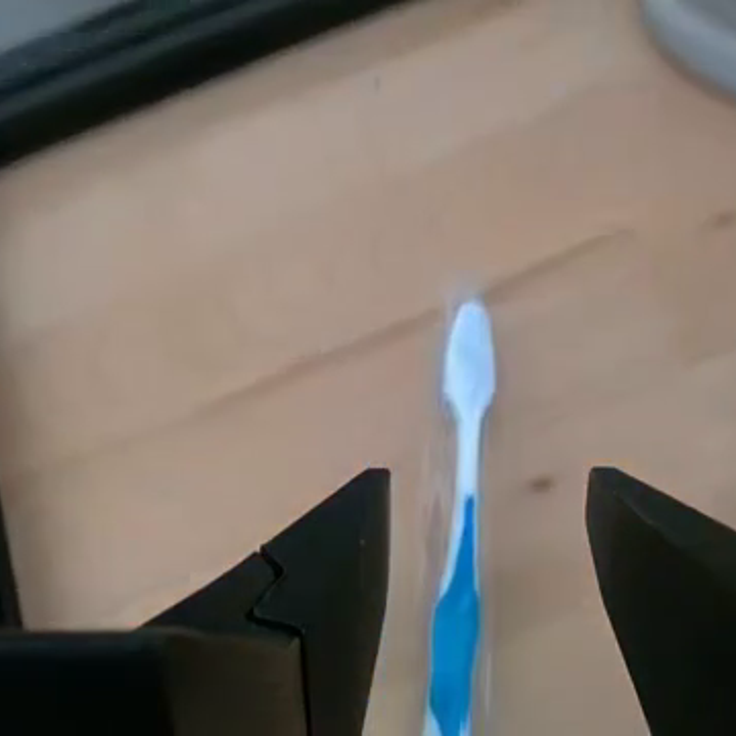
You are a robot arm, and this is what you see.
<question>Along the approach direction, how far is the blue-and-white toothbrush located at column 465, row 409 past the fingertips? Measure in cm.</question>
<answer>7.5 cm forward.</answer>
